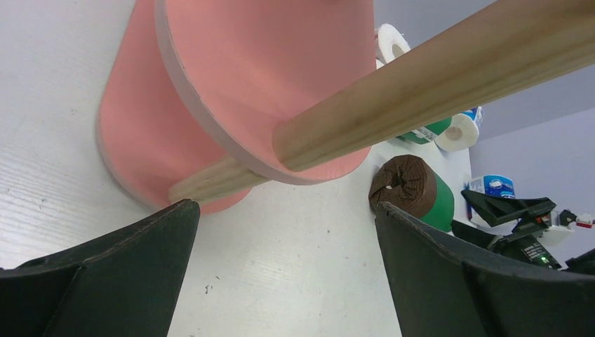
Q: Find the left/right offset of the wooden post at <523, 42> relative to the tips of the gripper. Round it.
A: Right: 7 centimetres
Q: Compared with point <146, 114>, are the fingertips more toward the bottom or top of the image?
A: Bottom
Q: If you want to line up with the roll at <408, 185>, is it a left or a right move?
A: Right
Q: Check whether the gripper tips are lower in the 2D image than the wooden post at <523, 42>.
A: Yes
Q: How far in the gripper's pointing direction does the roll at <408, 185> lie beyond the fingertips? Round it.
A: 22 centimetres
